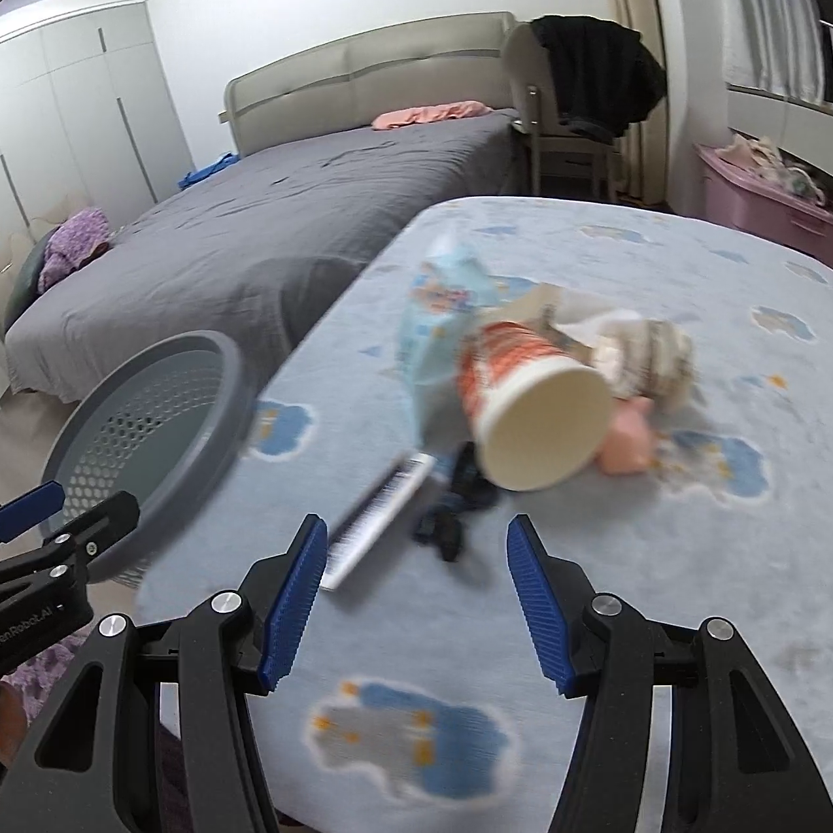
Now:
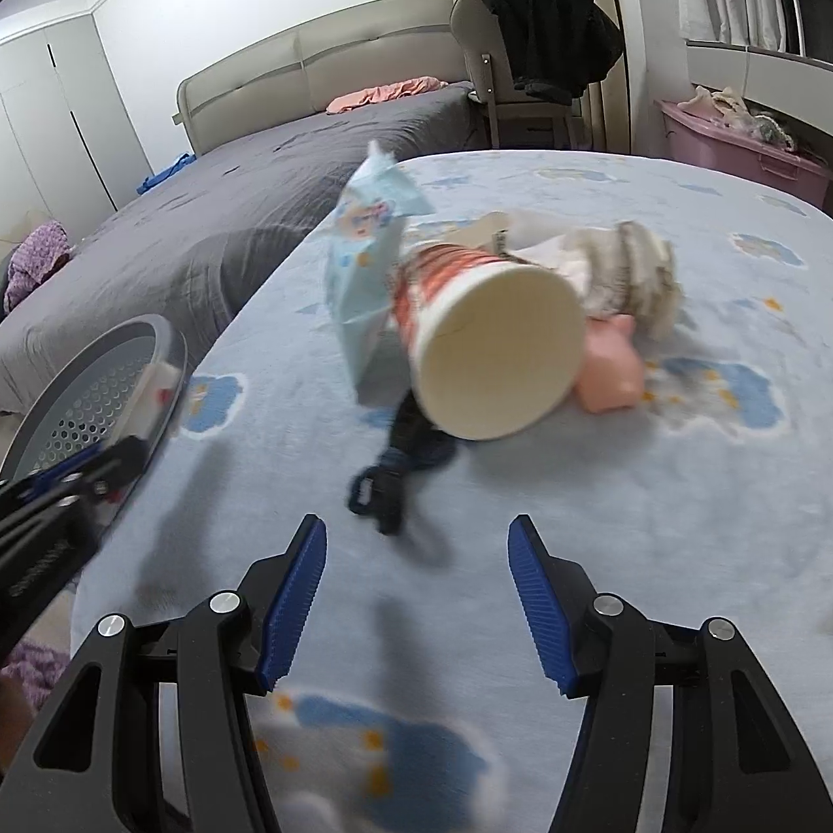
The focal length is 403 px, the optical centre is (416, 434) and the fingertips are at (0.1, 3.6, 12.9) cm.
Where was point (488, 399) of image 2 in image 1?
[530, 461]
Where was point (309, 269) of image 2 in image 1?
[370, 308]
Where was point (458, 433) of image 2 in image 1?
[505, 485]
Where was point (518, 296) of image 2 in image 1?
[563, 386]
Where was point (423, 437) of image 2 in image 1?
[475, 484]
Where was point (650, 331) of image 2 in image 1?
[665, 406]
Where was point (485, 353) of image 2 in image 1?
[533, 427]
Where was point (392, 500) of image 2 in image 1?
[453, 536]
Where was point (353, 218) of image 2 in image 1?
[430, 292]
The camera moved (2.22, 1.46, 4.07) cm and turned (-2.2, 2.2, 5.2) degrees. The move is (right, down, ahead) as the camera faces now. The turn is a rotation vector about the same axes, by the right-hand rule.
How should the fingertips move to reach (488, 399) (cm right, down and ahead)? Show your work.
Match in image 1: (530, 461)
Lens distortion: small
With the camera's turn undone = (530, 461) rotated by (2.2, -2.2, -5.2) degrees = (515, 436)
Shift in y = 436 - 399 = 37 px
Pixels from centre = 436 - 434 = 2 px
Depth = (focal length * move down - pixels from centre * move ahead) / shift = (403 * 1.46 - 2 * 4.07) / 37 = (588.38 - 8.14) / 37 = 580.24 / 37 = 15.7 cm
Right of the camera = (x - centre x) * depth / focal length = (488 - 416) * 15.7 / 403 = 2.8 cm
Down from the camera = (y - centre y) * depth / focal length = (399 - 434) * 15.7 / 403 = -1.4 cm
From the fingertips = (right, down, depth) - fingertips = (2.8, -1.4, 15.7) - (0.1, 3.6, 12.9) = (2.7, -5.0, 2.8) cm
If I closed now, would that point be between the fingertips? no
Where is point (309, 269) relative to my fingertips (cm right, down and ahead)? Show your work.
Match in image 1: (370, 308)
Lens distortion: too large to triangulate
Depth by eye ~ 30.9 cm
Right of the camera ~ -9.0 cm
Down from the camera ~ -13.8 cm
From the fingertips = (right, down, depth) - fingertips = (-9.0, -13.8, 30.9) - (0.1, 3.6, 12.9) = (-9.1, -17.4, 18.0) cm
If I closed now, would that point be between the fingertips? no
